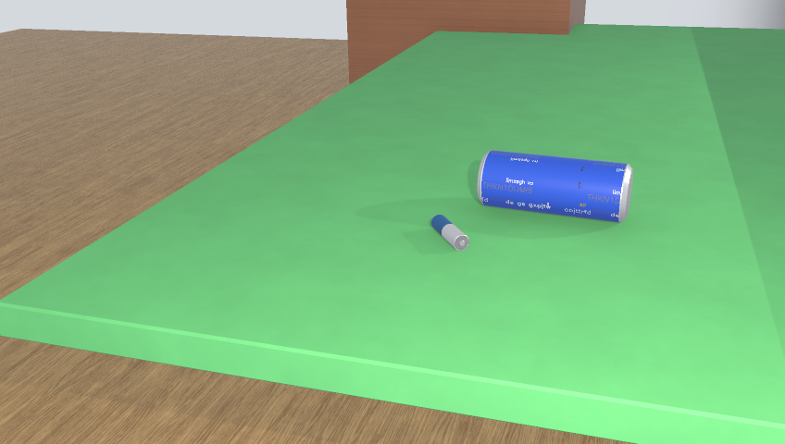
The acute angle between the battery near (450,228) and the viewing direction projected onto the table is 19 deg.
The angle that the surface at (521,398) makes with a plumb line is 0 deg.
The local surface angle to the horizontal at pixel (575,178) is 53 deg.
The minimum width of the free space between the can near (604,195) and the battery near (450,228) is 5.0 cm.
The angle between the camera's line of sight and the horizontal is 22 deg.
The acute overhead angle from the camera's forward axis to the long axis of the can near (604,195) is 68 deg.
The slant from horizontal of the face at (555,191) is 83 deg.
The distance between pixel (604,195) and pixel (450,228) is 13.9 cm.
